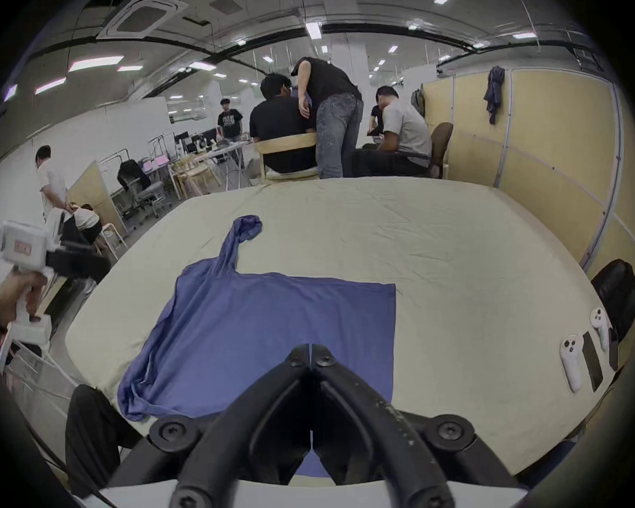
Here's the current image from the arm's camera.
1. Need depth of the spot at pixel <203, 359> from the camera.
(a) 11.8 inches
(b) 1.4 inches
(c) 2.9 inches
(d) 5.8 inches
(a)
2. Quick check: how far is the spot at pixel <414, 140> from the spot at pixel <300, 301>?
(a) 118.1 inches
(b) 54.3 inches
(b)
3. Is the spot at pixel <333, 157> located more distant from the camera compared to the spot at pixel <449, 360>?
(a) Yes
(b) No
(a)
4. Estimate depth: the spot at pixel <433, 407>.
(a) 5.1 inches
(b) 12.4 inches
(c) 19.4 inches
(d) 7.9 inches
(d)
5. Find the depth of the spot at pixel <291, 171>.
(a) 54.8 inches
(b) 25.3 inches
(a)
